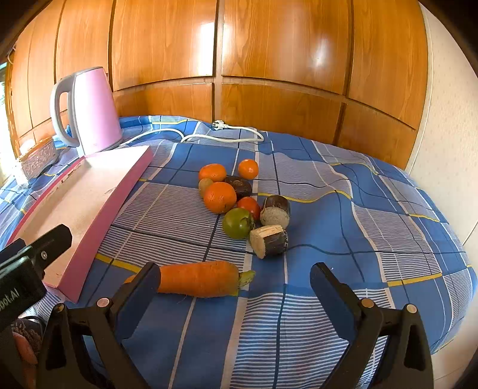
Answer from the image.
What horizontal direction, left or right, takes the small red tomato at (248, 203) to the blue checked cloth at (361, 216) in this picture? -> right
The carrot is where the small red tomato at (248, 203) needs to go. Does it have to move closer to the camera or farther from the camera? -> closer
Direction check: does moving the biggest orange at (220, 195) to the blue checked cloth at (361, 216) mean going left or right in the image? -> right
